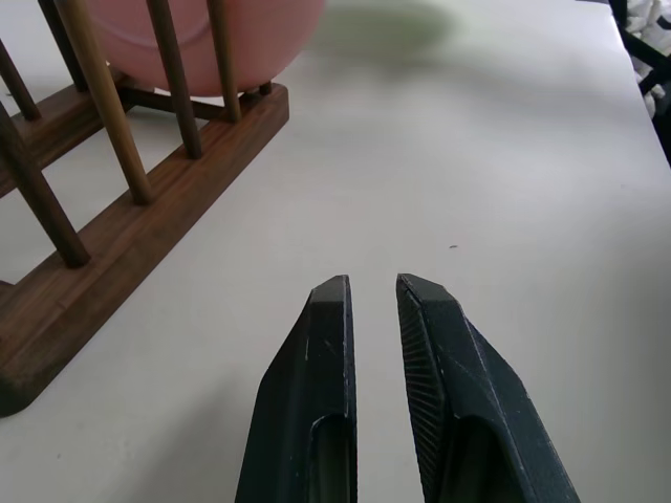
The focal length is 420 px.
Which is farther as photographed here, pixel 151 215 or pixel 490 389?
pixel 151 215

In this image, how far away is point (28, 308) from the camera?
0.142m

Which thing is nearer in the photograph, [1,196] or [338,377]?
[338,377]

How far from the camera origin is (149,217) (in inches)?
7.03

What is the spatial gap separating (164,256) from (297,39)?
0.139 meters

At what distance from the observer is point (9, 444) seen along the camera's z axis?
133 mm

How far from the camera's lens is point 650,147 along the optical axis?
0.901 feet

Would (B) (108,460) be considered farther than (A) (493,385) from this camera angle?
Yes

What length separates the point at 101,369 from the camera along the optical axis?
0.499 feet

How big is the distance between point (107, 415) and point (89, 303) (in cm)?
4.1

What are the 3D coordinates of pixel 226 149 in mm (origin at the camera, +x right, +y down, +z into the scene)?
(-58, -55, 219)

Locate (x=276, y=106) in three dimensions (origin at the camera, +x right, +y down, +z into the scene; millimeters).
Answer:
(-36, -90, 252)

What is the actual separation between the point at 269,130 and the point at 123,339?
0.491 ft

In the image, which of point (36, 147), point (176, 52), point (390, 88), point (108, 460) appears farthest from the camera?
point (390, 88)

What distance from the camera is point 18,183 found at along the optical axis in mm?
133

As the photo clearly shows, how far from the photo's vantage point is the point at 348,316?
77mm

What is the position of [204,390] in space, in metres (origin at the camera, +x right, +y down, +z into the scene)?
(-0.047, 0.049, 0.147)

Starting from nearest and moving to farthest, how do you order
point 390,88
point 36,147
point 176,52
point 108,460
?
point 108,460 < point 176,52 < point 36,147 < point 390,88

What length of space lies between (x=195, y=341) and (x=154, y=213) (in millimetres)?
61

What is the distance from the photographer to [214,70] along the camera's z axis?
222mm

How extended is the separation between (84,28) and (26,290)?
9.3cm

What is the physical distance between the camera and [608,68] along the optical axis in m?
0.360

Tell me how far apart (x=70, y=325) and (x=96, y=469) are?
0.164 feet
